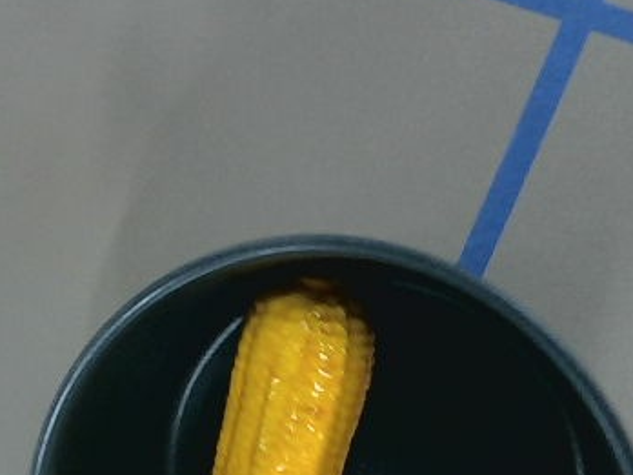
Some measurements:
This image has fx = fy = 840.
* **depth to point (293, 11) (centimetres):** 32.2
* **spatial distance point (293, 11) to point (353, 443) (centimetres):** 16.4
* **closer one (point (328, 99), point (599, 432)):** point (599, 432)
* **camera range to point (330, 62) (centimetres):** 31.8
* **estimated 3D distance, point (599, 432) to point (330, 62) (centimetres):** 16.8
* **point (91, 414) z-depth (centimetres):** 25.8
